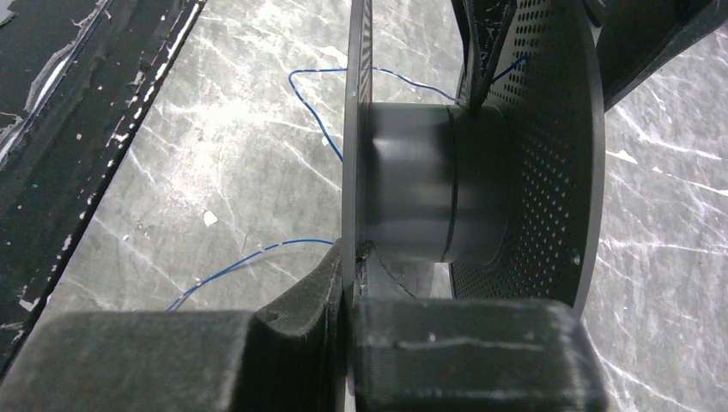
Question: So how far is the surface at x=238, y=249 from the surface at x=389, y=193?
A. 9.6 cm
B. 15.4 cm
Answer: B.

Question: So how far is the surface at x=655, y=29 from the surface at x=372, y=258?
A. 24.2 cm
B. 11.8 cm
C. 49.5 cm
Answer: B.

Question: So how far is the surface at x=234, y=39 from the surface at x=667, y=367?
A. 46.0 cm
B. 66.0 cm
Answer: A.

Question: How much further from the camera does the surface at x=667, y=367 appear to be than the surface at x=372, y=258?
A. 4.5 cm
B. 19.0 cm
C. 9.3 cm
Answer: B.

